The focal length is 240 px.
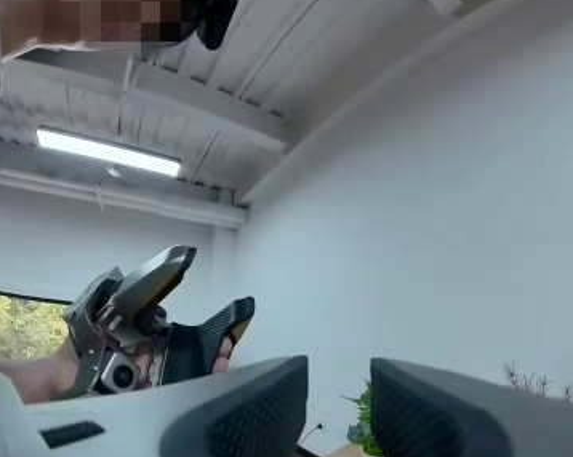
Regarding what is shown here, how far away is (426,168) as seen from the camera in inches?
46.48

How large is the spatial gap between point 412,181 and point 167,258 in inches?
54.29

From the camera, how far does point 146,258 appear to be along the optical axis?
126.92 inches

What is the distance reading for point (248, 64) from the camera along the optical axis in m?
1.737

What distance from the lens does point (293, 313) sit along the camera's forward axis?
2080mm

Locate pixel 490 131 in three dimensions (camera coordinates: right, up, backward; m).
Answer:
(0.960, 0.492, -0.872)

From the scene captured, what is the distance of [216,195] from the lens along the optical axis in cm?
366.5

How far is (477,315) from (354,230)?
940 mm

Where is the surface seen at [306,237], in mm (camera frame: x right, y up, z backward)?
(170, -75, -2073)

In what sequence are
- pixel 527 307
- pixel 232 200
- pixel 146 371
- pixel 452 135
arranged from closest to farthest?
pixel 146 371 → pixel 527 307 → pixel 452 135 → pixel 232 200

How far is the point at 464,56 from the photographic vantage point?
38.87 inches

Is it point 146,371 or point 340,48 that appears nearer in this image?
point 146,371

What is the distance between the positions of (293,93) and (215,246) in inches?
95.13

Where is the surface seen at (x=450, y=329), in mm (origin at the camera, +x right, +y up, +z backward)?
(785, -499, -945)

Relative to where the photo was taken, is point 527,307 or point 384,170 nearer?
point 527,307

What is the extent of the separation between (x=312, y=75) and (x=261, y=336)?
258.1 cm

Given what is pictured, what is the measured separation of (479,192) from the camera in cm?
91.5

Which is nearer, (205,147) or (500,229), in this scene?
(500,229)

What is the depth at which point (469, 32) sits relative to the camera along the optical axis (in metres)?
0.936

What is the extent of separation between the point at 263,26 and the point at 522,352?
2.374 metres

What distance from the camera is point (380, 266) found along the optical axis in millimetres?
1378

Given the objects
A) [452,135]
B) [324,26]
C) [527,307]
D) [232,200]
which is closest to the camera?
[527,307]

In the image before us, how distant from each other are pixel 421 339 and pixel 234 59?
2.295 m
